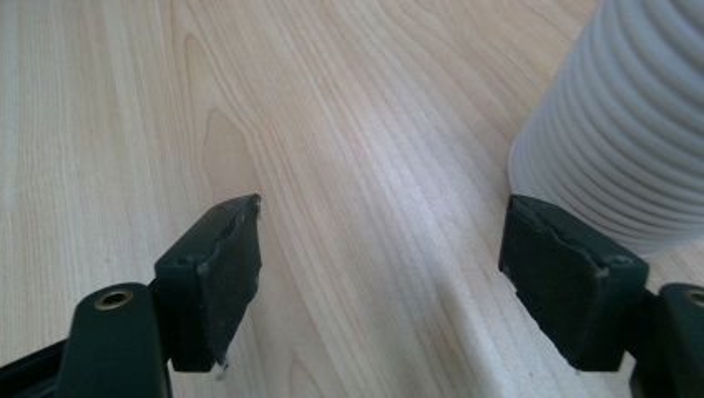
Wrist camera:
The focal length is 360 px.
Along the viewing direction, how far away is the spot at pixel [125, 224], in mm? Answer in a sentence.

The distance from the camera to the spot at pixel [125, 224] is 164 mm.

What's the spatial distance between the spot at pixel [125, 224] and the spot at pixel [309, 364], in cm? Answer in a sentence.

The vector from the spot at pixel [125, 224] to the spot at pixel [309, 364] has a length of 10.5 cm.

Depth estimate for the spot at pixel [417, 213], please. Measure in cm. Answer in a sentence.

The camera sees the spot at pixel [417, 213] at a depth of 15.4 cm.

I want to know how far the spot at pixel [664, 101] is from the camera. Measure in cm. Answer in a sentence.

Seen from the camera, the spot at pixel [664, 101] lies at a depth of 7.7 cm.

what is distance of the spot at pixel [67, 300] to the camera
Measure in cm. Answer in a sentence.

From where the picture was taken, the spot at pixel [67, 300] is about 15.2 cm away.

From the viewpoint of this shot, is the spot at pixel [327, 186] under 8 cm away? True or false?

false

